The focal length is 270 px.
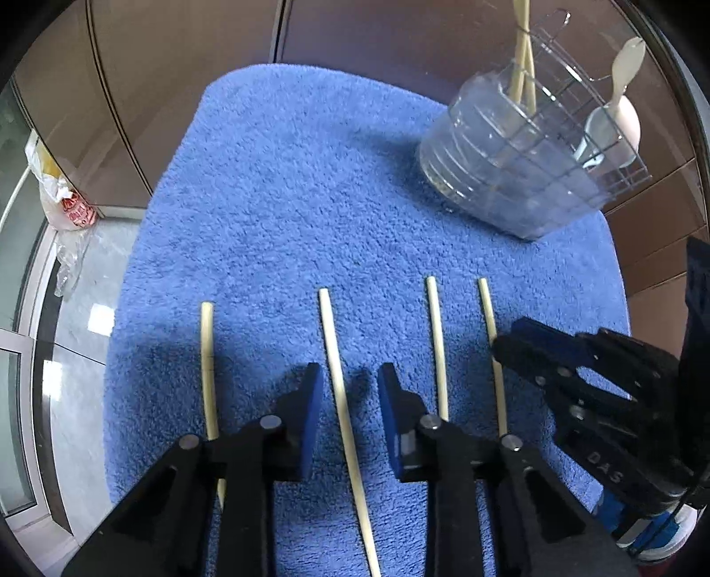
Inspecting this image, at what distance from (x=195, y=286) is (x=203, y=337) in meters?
0.028

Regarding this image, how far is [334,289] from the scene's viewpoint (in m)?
0.145

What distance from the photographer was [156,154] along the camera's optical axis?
0.312 meters

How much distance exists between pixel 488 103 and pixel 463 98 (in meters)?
0.022

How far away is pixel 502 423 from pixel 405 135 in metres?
0.230

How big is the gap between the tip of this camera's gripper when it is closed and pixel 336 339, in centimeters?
1.8

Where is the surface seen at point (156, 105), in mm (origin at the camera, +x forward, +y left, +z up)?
(220, 259, 256)

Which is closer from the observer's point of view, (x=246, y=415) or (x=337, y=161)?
(x=246, y=415)

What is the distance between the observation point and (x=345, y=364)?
137 millimetres

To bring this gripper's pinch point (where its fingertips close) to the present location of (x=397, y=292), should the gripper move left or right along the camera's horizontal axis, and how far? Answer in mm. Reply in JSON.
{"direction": "right", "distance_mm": 26}

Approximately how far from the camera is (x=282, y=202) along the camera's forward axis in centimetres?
15.0

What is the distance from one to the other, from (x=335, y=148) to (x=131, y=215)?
61.9cm

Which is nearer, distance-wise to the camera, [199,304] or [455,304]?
[199,304]

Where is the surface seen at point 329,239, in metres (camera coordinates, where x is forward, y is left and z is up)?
(0.152, 0.013, 0.034)

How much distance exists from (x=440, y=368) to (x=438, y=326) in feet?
0.079

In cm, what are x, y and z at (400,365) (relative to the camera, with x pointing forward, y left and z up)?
(14.4, -2.6, -3.6)

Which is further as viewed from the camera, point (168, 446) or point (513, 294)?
point (513, 294)

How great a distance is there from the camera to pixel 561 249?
219 mm

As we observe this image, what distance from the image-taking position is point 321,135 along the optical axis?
17.1 cm

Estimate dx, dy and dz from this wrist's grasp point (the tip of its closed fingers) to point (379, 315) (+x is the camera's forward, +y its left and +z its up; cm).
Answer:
(1.7, -1.5, 2.6)

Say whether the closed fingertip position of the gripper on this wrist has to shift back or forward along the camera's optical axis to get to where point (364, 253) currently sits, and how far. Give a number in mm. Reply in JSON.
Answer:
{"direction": "forward", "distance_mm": 25}

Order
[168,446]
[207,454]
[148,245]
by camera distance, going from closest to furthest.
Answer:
1. [207,454]
2. [168,446]
3. [148,245]

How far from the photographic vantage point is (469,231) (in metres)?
0.184

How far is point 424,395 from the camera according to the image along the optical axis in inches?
5.64

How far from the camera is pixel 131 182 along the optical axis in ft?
1.213

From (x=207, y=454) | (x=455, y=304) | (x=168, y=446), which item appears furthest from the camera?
(x=455, y=304)

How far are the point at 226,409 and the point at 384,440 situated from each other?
0.271ft
